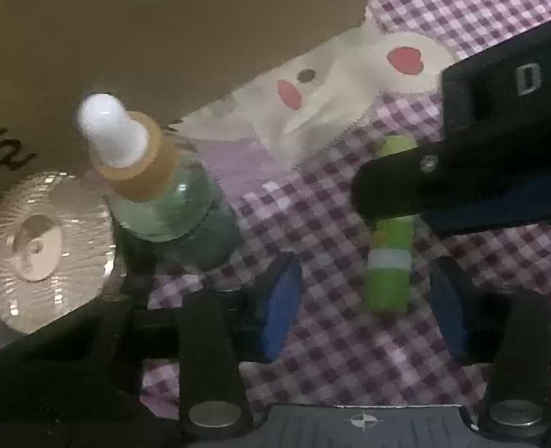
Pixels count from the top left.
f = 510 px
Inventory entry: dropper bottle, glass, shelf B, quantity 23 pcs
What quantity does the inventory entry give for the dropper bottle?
The entry gives a quantity of 23 pcs.

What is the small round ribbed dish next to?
It is next to the glass bottle with the white rubber top.

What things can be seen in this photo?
Dropper bottle, ribbed round dish, green stick-shaped object, brown cardboard, checked cloth, black gripper parts

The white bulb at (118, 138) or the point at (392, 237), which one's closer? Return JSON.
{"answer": "white bulb"}

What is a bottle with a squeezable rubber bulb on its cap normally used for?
It is normally used to give out liquid a few drops at a time.

